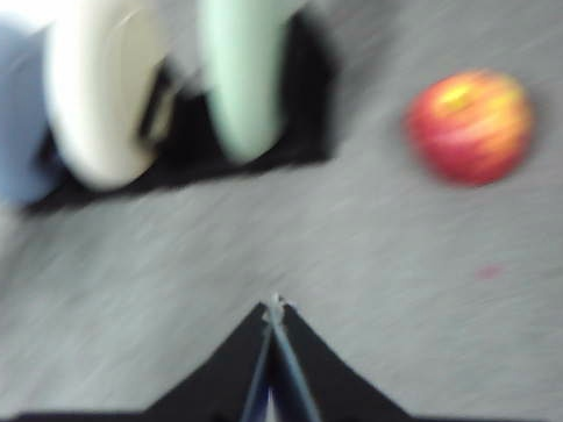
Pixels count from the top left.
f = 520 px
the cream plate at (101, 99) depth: 431 mm
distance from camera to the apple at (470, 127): 334 mm
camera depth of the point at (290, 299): 403 mm
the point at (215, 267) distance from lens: 455 mm
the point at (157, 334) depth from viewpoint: 447 mm
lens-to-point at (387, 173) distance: 422 mm
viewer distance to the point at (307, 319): 389 mm
